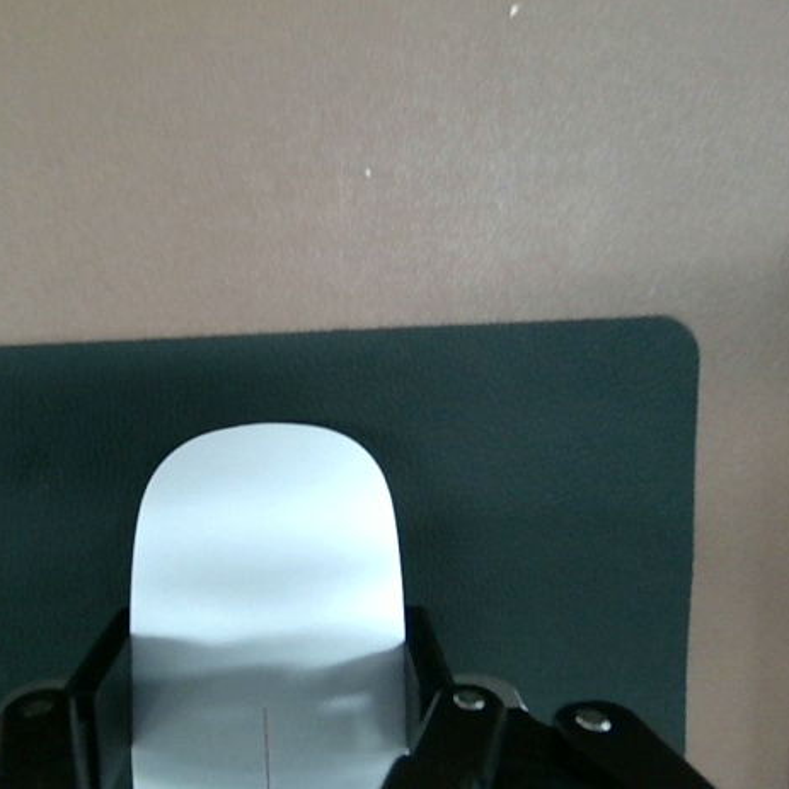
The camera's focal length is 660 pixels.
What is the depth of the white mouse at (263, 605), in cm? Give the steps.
Actual size ≈ 5.6 cm
Edges: (130, 605), (404, 605)
Apparent size = 404 - 130 = 274 px
Distance from the camera = focal length × actual size / apparent size = 660 × 5.6 / 274 = 13.5 cm
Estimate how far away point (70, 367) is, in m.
0.151
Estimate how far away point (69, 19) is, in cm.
14.0
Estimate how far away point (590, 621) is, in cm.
16.9
